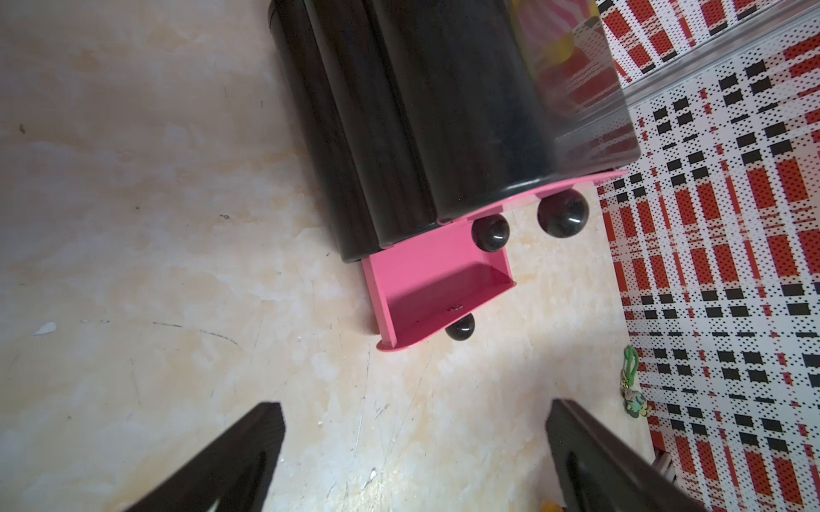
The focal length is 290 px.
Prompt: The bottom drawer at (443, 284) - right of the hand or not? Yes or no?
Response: Yes.

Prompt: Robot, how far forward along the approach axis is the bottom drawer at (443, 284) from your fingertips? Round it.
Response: Approx. 18 cm.

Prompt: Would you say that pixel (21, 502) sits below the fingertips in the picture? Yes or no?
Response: Yes.

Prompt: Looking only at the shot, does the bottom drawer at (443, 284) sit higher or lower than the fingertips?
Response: Higher.

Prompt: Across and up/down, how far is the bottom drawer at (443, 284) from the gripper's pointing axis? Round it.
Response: 3 cm to the right / 7 cm down.

